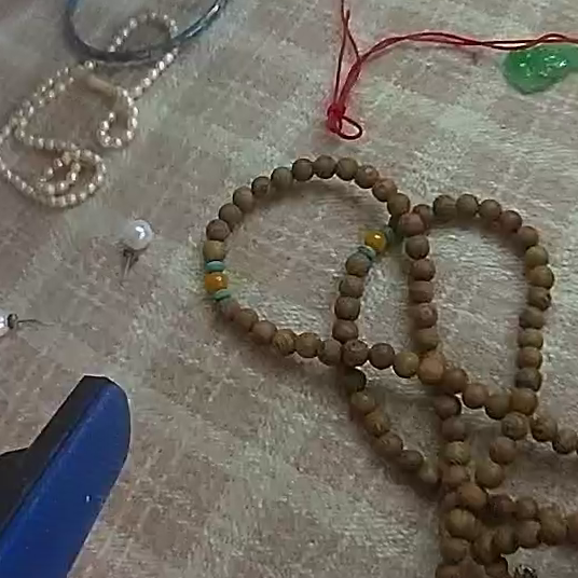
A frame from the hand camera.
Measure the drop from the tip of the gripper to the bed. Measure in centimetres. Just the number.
4.0
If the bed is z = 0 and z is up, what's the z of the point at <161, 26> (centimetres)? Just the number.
0.0
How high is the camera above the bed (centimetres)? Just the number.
17.1
